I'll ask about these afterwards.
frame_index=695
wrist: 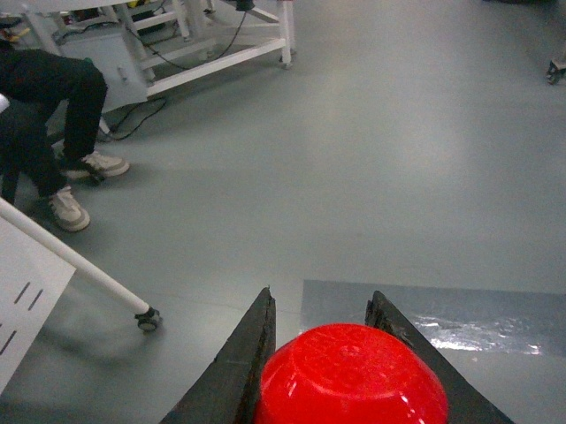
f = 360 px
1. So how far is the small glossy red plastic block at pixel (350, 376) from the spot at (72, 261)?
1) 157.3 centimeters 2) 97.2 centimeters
2
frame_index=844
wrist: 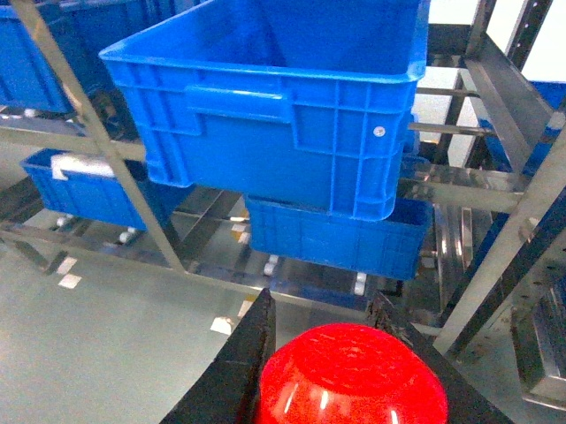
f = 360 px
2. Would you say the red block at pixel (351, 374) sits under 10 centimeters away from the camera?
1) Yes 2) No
1
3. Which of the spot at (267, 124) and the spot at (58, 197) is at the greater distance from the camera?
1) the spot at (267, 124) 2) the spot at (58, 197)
2
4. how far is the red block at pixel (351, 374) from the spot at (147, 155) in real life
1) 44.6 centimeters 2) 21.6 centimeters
1
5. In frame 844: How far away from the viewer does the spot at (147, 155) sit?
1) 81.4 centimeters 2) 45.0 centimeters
2
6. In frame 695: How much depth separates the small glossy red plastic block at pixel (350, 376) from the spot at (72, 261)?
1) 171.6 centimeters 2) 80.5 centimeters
2
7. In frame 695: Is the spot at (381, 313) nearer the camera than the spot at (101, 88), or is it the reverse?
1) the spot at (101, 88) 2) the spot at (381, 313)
2
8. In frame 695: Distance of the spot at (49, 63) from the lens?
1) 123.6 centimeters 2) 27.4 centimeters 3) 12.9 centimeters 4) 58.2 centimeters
1
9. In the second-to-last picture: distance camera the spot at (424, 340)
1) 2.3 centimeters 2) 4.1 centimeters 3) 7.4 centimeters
3
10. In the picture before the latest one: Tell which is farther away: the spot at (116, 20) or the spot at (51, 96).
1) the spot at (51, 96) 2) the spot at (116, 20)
2
